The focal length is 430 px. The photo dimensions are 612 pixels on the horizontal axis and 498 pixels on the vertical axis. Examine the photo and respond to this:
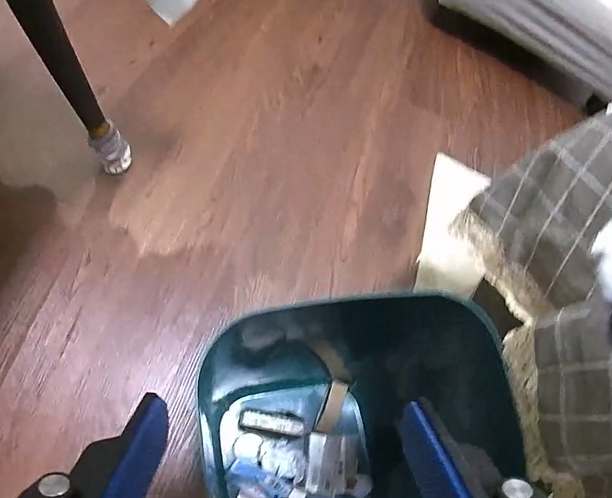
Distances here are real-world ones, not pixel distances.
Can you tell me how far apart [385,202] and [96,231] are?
45.6 cm

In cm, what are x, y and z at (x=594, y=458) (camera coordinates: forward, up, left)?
(21.0, -13.1, -19.5)

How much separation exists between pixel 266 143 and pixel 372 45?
43.1 cm

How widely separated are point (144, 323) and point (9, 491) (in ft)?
0.981

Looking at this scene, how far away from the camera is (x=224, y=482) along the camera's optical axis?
0.437 meters

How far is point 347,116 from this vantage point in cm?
77.6

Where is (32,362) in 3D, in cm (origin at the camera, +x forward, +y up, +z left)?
(46.0, -14.1, 35.7)

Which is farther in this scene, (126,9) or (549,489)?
(126,9)

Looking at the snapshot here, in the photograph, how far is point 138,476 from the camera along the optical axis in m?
0.086

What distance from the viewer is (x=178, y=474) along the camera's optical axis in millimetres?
447

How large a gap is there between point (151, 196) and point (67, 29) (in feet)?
1.741

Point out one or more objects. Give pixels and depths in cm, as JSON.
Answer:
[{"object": "wood floor", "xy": [273, 144], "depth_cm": 70.3}, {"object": "teal trash bin", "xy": [494, 387], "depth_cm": 29.5}]

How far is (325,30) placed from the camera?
899mm

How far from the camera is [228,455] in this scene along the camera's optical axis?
1.507ft

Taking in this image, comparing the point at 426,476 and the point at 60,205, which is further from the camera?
the point at 60,205

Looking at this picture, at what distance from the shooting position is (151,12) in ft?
2.684

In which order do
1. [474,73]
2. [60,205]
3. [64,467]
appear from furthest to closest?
[474,73]
[60,205]
[64,467]

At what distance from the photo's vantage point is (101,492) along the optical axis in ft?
0.226
